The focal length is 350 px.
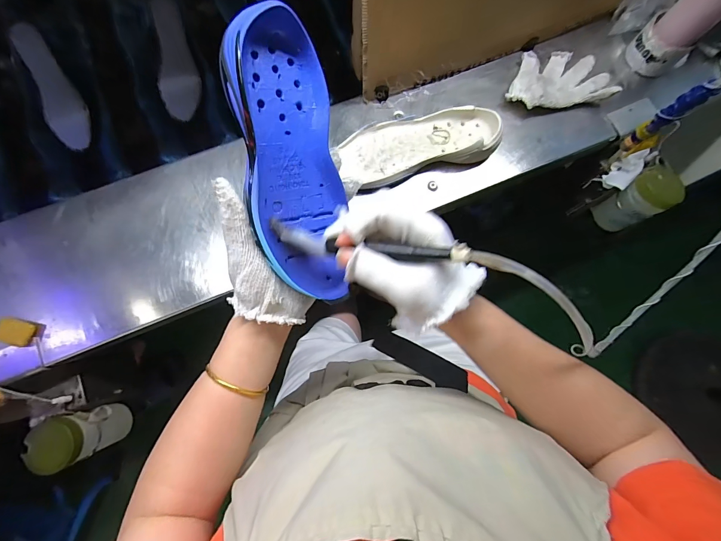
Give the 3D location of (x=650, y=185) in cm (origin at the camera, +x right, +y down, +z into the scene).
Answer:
(50.1, -14.7, 59.6)

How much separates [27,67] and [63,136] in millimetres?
115

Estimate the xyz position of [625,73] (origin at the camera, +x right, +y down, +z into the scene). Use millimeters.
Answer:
(486, -362, 634)

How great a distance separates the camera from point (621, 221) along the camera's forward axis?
0.71m

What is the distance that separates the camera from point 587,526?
0.18 metres

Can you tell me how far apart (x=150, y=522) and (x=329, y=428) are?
0.536 feet

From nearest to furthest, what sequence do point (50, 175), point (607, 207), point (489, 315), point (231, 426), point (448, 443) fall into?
point (448, 443)
point (489, 315)
point (231, 426)
point (50, 175)
point (607, 207)

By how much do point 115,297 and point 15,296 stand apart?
0.469 feet

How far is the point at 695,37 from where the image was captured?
1.780 ft

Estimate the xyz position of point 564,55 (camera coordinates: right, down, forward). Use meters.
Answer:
(0.353, -0.371, 0.597)

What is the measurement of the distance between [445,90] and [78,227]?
0.64 m

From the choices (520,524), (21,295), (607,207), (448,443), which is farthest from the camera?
(607,207)

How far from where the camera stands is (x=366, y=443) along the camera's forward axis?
212 millimetres

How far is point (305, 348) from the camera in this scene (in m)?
0.65

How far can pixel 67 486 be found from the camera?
100.0 centimetres

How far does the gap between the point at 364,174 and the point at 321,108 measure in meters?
0.27

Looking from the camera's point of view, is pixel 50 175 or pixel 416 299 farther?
pixel 50 175

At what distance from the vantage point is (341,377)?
44.4 cm

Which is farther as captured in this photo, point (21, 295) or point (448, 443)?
point (21, 295)

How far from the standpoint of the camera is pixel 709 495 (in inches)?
8.39

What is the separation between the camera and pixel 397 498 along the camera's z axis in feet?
0.57

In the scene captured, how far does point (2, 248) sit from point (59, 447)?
1.030 ft

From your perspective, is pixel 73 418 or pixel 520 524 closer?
pixel 520 524
